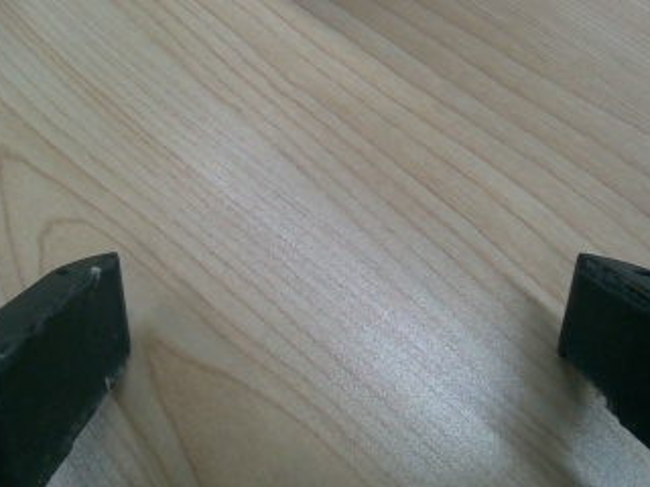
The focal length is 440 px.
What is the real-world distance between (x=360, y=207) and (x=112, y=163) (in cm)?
6.8

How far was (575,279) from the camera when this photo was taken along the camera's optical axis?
82 millimetres

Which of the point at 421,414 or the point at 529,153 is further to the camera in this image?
the point at 529,153

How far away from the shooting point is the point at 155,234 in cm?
10.9

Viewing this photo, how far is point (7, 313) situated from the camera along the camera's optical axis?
0.198 feet

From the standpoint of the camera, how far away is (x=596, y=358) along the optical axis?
0.258 ft

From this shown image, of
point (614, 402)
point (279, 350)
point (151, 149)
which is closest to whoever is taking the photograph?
point (614, 402)

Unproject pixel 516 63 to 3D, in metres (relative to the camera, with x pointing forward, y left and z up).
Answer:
(0.139, -0.059, 0.056)

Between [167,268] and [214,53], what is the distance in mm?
73

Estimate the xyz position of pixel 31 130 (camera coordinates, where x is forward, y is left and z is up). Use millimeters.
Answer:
(121, 84, 32)

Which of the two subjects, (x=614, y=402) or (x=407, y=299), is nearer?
(x=614, y=402)

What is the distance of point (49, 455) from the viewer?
0.060 m

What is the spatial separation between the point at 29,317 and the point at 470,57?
136mm

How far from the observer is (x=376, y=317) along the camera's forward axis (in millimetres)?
102

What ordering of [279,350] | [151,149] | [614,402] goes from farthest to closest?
[151,149], [279,350], [614,402]

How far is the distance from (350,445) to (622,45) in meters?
0.147

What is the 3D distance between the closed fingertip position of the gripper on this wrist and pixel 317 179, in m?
0.024

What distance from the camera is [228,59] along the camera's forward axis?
136 mm

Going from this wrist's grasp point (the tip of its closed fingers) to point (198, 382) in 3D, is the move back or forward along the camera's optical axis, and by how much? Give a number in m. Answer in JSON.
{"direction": "back", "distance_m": 0.019}

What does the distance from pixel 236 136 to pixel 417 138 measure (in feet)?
0.166

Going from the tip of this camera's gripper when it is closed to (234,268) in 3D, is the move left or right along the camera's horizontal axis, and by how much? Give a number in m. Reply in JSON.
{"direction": "left", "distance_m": 0.025}

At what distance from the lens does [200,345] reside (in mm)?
97

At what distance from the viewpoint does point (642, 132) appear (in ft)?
0.421

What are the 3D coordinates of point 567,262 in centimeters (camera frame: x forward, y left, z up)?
(11.0, -5.9, -0.5)

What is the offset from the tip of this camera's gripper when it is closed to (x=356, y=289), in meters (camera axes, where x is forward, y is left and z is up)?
(-0.008, -0.004, -0.004)

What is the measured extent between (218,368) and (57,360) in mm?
38

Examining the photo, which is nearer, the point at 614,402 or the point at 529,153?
the point at 614,402
